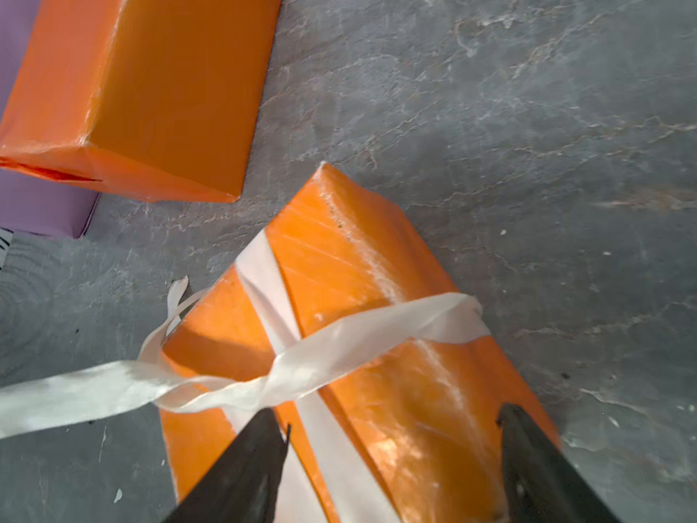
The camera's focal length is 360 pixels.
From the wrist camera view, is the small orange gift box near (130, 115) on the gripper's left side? yep
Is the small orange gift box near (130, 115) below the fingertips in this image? nope
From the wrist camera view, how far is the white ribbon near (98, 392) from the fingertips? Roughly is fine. 5 inches
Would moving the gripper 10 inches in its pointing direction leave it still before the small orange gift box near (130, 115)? nope
